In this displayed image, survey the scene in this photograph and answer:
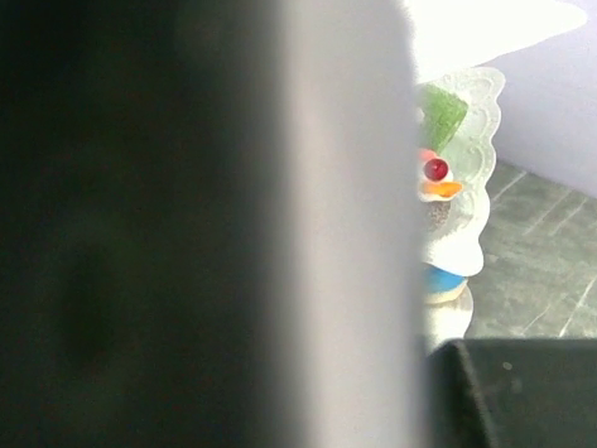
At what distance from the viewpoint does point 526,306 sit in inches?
19.96

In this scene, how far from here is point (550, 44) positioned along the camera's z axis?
52.2 cm

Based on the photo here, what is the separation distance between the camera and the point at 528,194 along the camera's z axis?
0.591 metres

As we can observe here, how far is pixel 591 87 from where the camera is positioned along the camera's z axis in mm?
532

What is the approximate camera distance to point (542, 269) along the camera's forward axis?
53.4 centimetres

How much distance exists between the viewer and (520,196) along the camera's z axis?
589 millimetres

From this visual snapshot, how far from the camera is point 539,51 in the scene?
53.0 centimetres

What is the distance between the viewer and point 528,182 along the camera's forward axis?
0.602m

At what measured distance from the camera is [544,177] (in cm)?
61.2
